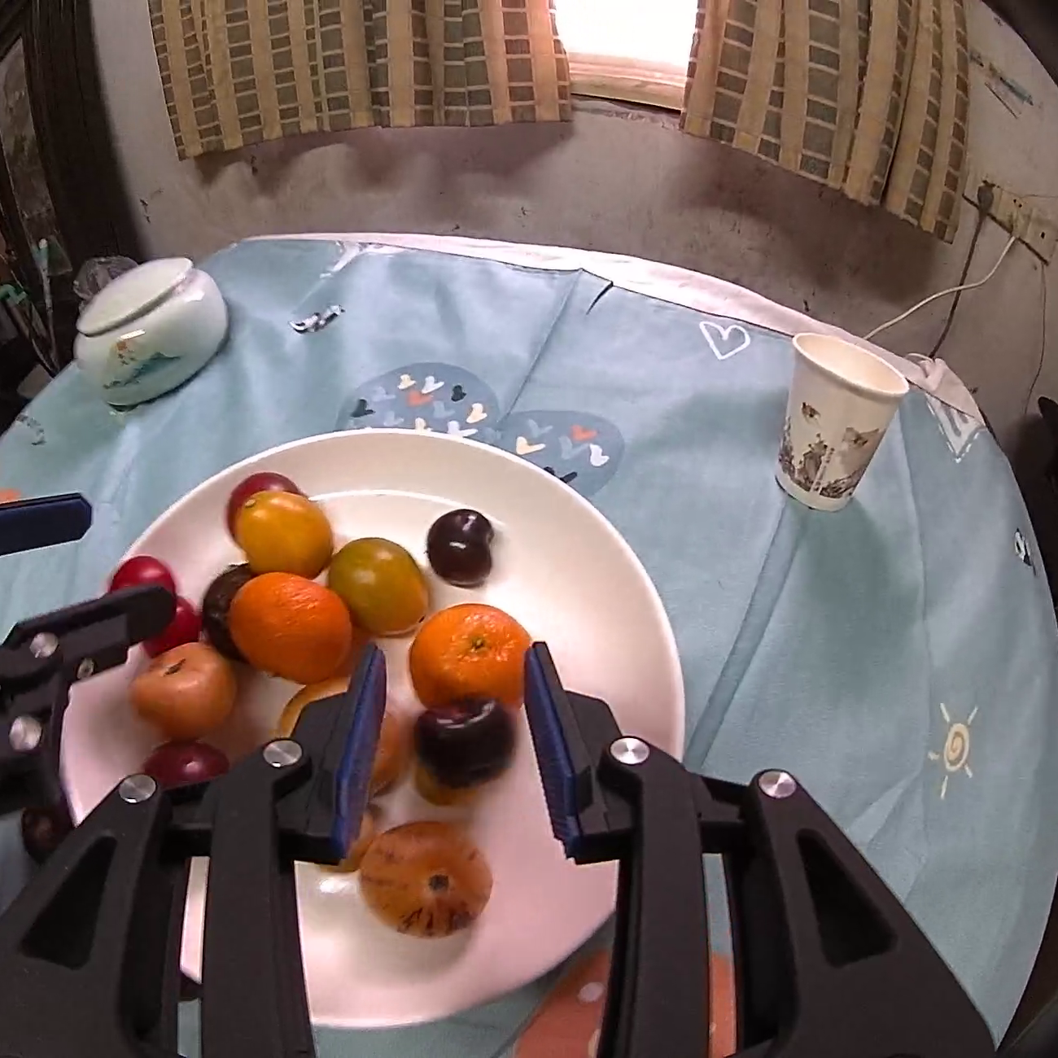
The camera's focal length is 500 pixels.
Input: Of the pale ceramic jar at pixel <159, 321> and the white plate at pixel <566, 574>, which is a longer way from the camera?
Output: The pale ceramic jar.
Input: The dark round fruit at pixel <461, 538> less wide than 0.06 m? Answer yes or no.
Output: Yes.
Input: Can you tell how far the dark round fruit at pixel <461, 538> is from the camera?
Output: Around 0.209 m.
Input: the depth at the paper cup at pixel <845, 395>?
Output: Around 0.179 m.
